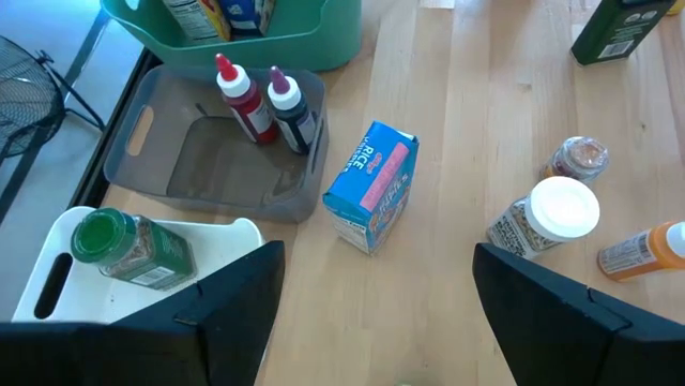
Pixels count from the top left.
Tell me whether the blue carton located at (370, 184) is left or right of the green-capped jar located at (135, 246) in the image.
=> right
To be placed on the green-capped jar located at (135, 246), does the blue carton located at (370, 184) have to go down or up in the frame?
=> down
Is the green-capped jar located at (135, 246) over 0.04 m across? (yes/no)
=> yes
